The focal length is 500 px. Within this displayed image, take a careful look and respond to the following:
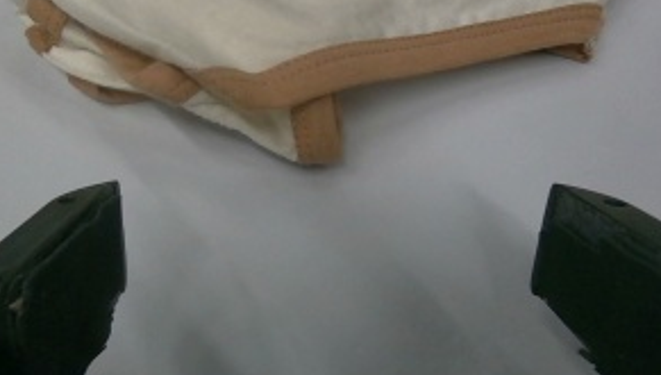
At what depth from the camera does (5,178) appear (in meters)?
0.13

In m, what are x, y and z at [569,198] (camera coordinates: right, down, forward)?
(0.040, 0.002, 0.089)

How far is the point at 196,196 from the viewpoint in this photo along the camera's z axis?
0.425ft

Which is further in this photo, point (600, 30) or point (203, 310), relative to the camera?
point (600, 30)

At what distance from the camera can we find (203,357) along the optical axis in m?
0.11

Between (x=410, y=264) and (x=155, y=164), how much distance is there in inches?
2.88

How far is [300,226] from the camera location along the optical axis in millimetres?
128

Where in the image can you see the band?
(434, 51)

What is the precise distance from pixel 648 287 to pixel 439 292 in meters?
0.05

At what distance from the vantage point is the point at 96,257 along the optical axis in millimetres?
77

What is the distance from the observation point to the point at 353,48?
0.425 feet

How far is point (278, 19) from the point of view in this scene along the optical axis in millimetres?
133

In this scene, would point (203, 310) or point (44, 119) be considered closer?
point (203, 310)

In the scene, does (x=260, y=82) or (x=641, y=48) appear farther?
(x=641, y=48)

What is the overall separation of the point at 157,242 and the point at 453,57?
0.315ft

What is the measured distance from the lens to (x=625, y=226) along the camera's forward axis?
79 millimetres

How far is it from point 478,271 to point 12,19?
168 mm

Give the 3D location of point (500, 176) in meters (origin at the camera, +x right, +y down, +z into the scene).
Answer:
(0.046, -0.003, 0.141)
